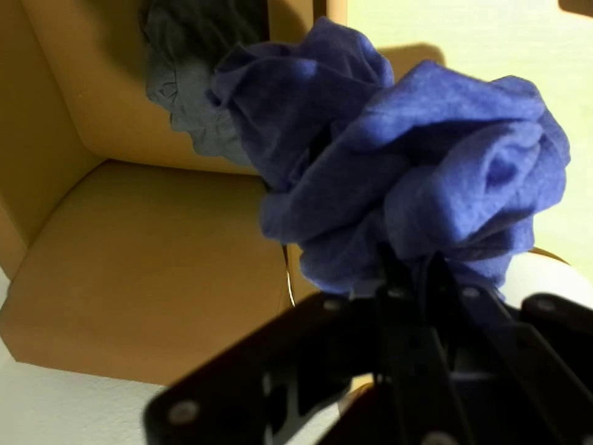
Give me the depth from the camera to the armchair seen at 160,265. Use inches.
The armchair seen at 160,265 sits about 37.5in away.
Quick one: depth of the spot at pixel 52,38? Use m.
The spot at pixel 52,38 sits about 0.928m away.
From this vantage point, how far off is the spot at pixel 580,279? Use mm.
Estimated at 586mm.
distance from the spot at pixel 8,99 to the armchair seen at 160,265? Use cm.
roughly 42.3cm
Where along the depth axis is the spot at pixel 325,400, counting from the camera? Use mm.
118mm from the camera.
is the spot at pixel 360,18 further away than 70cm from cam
Nope.
